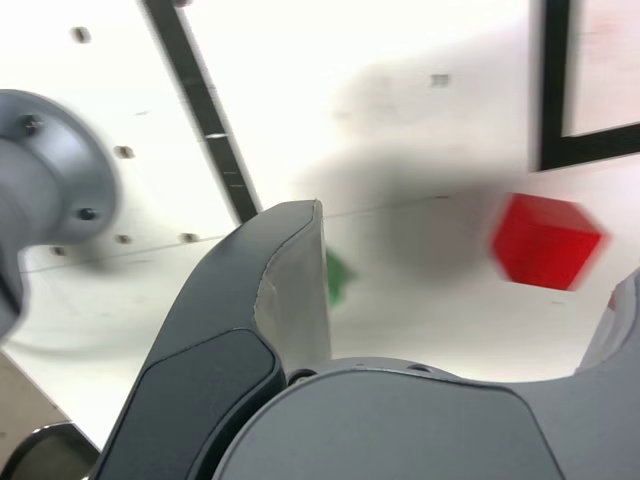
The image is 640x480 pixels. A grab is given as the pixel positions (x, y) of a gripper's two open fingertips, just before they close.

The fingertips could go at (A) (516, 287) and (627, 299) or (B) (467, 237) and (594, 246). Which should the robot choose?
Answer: B

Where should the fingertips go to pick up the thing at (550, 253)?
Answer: [[463, 242], [614, 213]]

